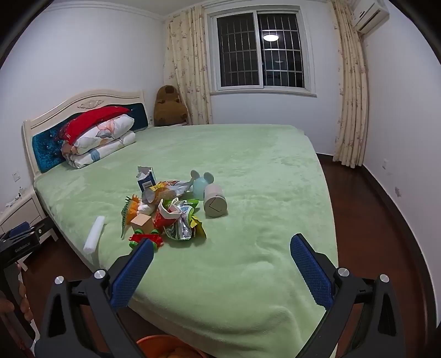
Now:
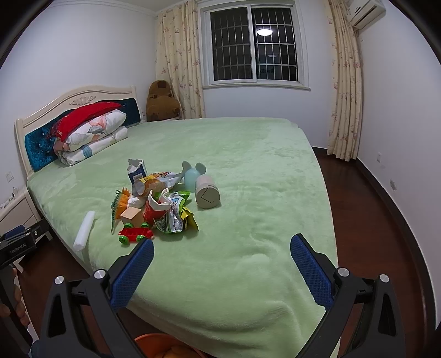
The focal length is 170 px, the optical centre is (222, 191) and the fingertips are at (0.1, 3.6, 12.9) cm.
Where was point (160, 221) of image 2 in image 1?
[169, 229]
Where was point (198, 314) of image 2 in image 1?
[205, 317]
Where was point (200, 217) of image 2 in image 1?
[208, 225]
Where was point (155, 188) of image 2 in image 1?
[165, 196]
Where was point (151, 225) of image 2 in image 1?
[161, 232]
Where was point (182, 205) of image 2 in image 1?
[191, 214]
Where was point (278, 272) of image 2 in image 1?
[282, 279]
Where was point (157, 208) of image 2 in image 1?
[168, 217]
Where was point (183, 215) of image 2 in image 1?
[192, 224]
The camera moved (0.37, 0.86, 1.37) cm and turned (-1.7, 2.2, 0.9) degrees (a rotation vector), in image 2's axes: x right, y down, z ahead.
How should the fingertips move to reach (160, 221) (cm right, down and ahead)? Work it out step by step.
Match in image 1: (169, 229)
Lens distortion: small
Without the rotation = (169, 229) rotated by (1.7, -2.2, -0.9) degrees = (163, 225)
Shift in y = 225 - 221 = 4 px, too small to triangulate
Depth by eye ≈ 28.1 cm
Right of the camera ≈ -10.9 cm
Down from the camera ≈ 5.3 cm
From the fingertips = (right, down, depth) - fingertips = (-10.9, 5.3, 28.1) - (0.1, 3.6, 12.9) = (-11.0, 1.7, 15.2) cm
If I closed now, would that point be between the fingertips? no
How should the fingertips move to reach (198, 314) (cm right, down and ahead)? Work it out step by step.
Match in image 1: (205, 317)
Lens distortion: too large to triangulate
Depth by eye ≈ 17.2 cm
Right of the camera ≈ -3.1 cm
Down from the camera ≈ 15.6 cm
From the fingertips = (right, down, depth) - fingertips = (-3.1, 15.6, 17.2) - (0.1, 3.6, 12.9) = (-3.2, 12.0, 4.3) cm
If I closed now, would that point be between the fingertips? no
